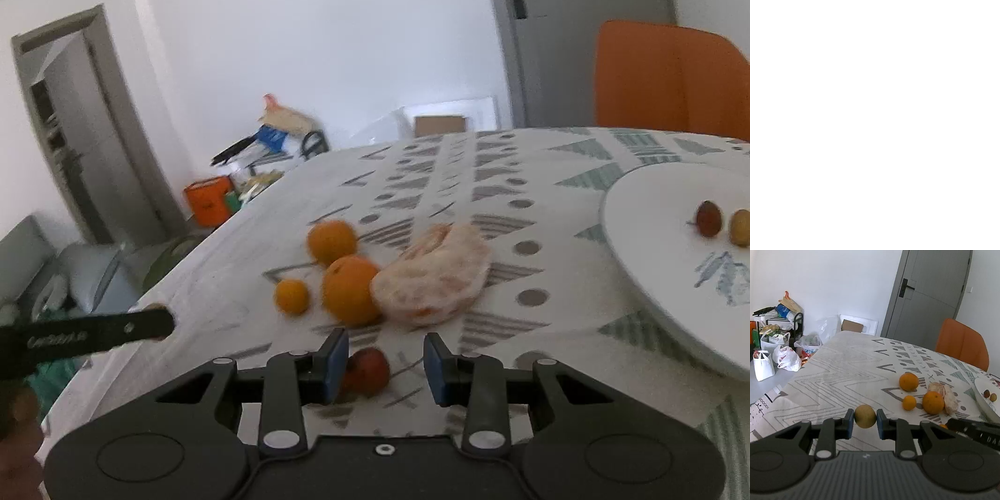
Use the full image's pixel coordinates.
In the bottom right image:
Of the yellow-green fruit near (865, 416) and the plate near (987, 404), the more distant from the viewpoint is the plate.
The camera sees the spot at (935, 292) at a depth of 137.9 centimetres.
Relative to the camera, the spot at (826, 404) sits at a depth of 19.9 centimetres.
